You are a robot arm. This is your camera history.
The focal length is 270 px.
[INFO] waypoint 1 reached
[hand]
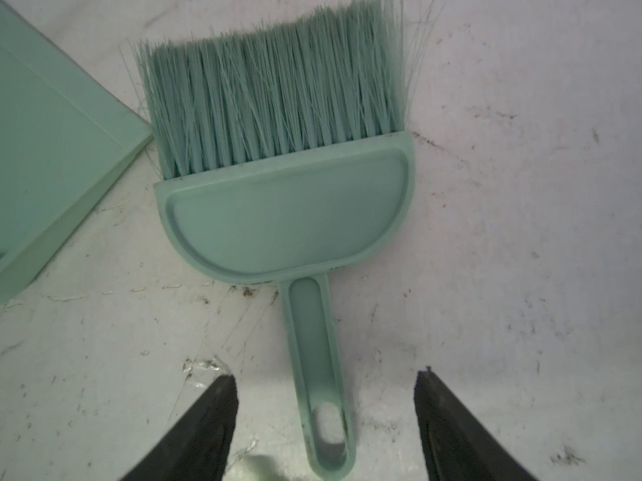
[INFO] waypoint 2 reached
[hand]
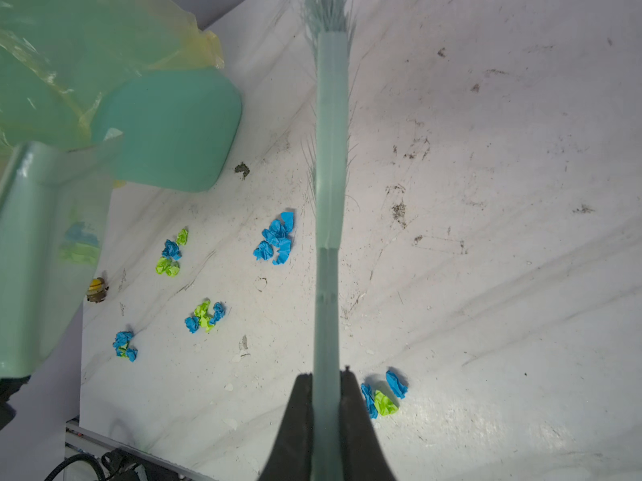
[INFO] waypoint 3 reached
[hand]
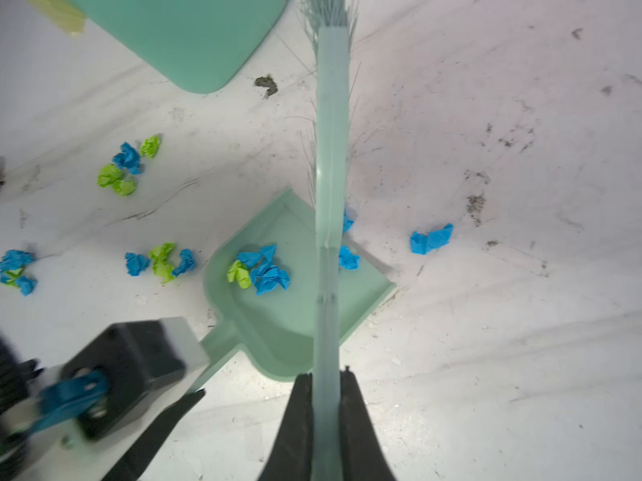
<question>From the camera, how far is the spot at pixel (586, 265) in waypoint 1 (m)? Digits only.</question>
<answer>0.124</answer>
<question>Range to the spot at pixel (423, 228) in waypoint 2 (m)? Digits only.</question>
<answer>0.291</answer>
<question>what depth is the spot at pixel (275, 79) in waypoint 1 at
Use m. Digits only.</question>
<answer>0.129</answer>
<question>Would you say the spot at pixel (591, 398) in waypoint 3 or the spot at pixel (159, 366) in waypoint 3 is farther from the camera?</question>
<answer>spot at pixel (591, 398) in waypoint 3</answer>
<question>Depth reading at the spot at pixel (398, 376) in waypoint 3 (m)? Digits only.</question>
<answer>0.249</answer>
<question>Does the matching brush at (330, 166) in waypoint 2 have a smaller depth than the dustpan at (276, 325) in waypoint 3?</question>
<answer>Yes</answer>
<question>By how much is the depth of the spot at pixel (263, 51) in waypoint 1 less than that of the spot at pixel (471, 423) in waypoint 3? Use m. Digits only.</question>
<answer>0.101</answer>
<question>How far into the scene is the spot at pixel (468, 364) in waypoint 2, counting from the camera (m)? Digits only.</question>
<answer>0.265</answer>
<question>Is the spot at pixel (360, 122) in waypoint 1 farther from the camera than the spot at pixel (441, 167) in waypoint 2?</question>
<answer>No</answer>
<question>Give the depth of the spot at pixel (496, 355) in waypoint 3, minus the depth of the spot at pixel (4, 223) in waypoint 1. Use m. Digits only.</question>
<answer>0.096</answer>
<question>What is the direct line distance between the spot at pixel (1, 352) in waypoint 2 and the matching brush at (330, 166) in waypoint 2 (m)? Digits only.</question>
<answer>0.169</answer>
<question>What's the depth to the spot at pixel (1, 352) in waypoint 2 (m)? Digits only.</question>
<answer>0.126</answer>
